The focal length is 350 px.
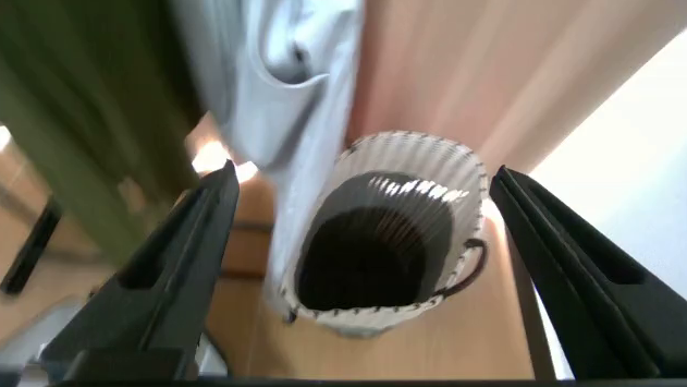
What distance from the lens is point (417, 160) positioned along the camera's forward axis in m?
0.88

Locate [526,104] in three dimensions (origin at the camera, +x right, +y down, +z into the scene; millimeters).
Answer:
(488, -238, 941)

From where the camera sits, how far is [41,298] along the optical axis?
0.84m

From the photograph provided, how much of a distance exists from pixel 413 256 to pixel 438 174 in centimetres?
26.8

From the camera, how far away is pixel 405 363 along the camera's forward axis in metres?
0.96

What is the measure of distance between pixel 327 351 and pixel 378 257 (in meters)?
0.30

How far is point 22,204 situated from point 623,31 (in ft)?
4.89

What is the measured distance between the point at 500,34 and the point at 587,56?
21.8cm

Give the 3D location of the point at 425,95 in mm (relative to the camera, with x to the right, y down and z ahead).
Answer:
(218, -260, 942)

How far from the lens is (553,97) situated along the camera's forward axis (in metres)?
0.91

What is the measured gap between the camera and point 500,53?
2.707 ft

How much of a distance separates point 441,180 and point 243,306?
2.015 ft

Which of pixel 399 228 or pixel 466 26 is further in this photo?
pixel 399 228

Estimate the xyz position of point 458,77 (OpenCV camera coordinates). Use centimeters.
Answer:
(29.2, -29.1, 89.3)

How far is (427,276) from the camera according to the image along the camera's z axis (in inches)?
35.85

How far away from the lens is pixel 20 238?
0.88 m

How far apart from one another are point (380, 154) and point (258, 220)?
42.9cm

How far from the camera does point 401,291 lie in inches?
40.11

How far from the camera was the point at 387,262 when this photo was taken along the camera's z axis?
1.06 m
